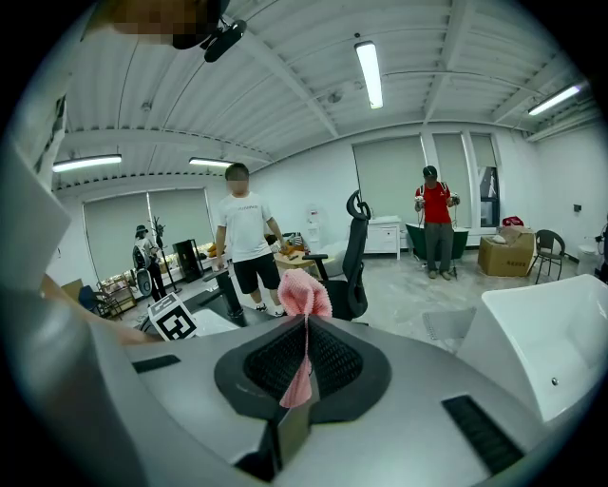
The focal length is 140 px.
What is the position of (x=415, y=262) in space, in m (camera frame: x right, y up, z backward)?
(1.952, -0.328, -2.205)

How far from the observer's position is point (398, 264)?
2.294 meters

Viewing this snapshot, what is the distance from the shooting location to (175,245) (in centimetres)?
279.0

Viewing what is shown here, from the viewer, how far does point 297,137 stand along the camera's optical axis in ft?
9.230

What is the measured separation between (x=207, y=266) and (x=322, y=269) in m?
3.858

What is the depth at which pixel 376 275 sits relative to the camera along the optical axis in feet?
7.000

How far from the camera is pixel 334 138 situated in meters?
2.691

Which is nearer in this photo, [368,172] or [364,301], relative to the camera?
[364,301]

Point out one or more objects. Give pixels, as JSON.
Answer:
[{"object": "pink cloth", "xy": [305, 297]}]

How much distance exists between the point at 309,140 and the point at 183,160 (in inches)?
116.47

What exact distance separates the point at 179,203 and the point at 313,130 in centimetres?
389.7

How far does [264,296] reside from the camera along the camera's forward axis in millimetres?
2097

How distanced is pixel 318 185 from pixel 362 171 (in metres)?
1.069

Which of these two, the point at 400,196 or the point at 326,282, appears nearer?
the point at 326,282

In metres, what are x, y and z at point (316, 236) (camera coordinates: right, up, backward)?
(0.233, 0.197, -3.355)

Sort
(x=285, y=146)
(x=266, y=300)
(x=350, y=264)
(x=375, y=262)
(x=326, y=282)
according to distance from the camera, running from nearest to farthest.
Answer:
(x=350, y=264) < (x=326, y=282) < (x=266, y=300) < (x=375, y=262) < (x=285, y=146)

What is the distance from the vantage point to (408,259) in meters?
2.392

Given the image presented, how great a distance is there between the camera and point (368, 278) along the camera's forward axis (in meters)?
2.099
